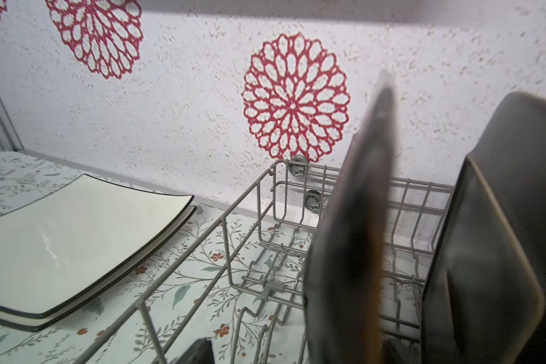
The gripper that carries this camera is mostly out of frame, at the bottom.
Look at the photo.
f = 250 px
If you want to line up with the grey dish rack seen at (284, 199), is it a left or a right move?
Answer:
left
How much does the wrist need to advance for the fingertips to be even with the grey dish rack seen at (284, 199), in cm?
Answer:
34.6 cm
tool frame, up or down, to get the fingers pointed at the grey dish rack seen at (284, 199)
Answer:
down
